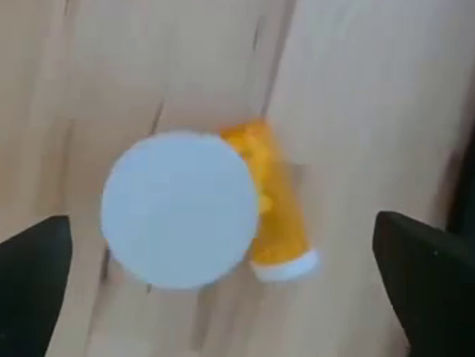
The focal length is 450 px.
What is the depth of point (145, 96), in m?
0.189
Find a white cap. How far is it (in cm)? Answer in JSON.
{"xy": [180, 209], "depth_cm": 12.2}
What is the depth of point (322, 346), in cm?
20.6
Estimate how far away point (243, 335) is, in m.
0.202
